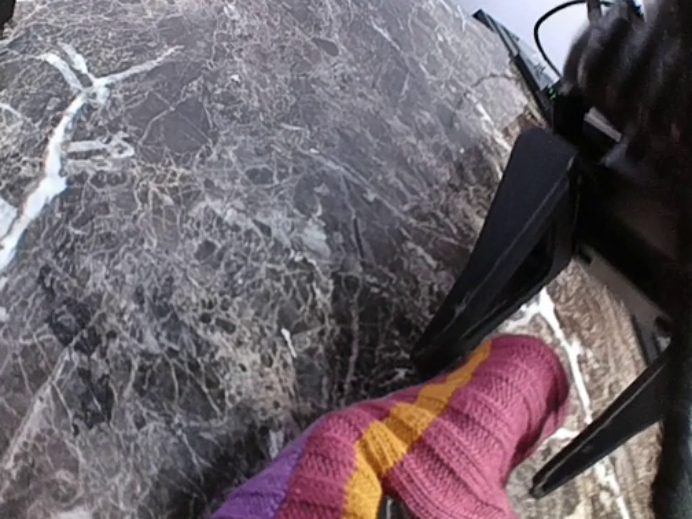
1. Tell me the distance from the viewpoint to the point at (x=225, y=383). Measure in cm.
11.0 cm.
2. Could you estimate how far the point at (x=442, y=473) is from the camera (cm)?
Roughly 8.4 cm.
3. i need the depth for the point at (x=210, y=51)
Measure in cm.
Somewhere near 17.7 cm.
4. Who's closer to the camera, the point at (x=190, y=214) or the point at (x=430, y=418)?
That would be the point at (x=430, y=418).
5. Where along the depth axis is the point at (x=555, y=471), counting from the camera (cm)?
Close to 10.8 cm.
6. How far off is the point at (x=107, y=147) from whoever took this picture (cm)?
About 12.5 cm.
